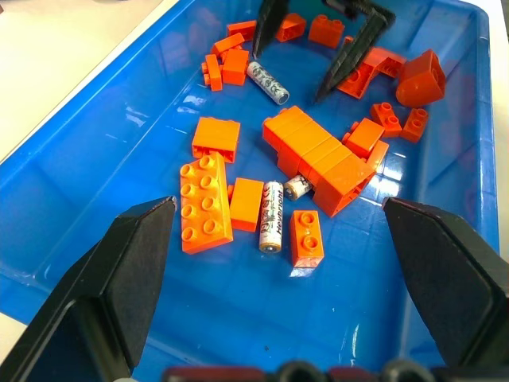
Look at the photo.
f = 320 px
Q: Longest side of the battery seen at (271,222) — how long? Round it.
A: 4 centimeters.
Q: How far is the battery seen at (271,222) from me, looking through this camera? Round it.
A: 18 centimeters.
